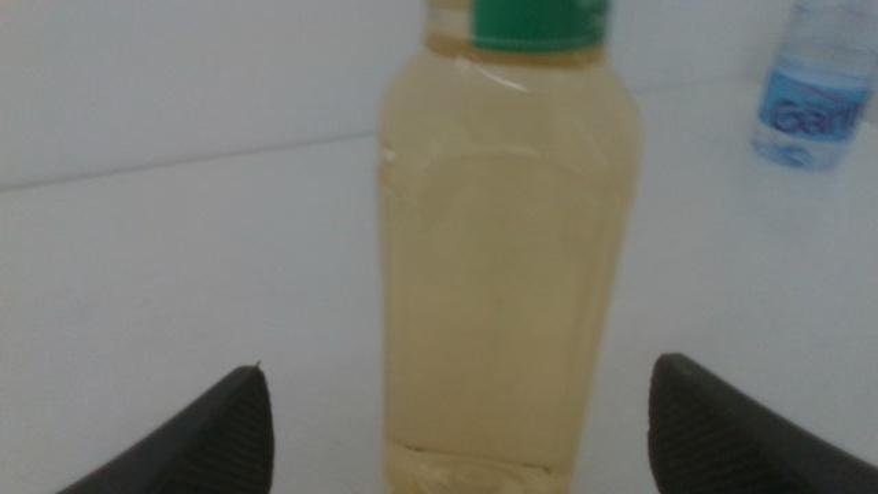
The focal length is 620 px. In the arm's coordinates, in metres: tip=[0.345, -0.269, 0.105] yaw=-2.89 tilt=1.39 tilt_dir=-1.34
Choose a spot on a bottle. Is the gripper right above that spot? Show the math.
Bottle: pixel (821, 80)
Going straight down, the gripper lands: below the picture
Offset right in the picture ≈ 0.253 m
Offset up in the picture ≈ 0.315 m
Picture right, in the arm's axes = (cos(yaw), sin(yaw)) = (cos(-2.89), sin(-2.89)) = (-0.969, -0.249)
Picture up, in the arm's axes = (-sin(yaw), cos(yaw)) = (0.249, -0.969)
Move = offset right * picture right + offset up * picture up = 0.253 * (-0.969, -0.249) + 0.315 * (0.249, -0.969) = (-0.167, -0.368) m
Target = tip + move = (0.345, -0.269) + (-0.167, -0.368) = (0.178, -0.637) m
Distance to move = sqrt((-0.167)^2 + (-0.368)^2) = 0.404 m
Lined up (within 0.02 m)? 0.404 >= 0.02, so no
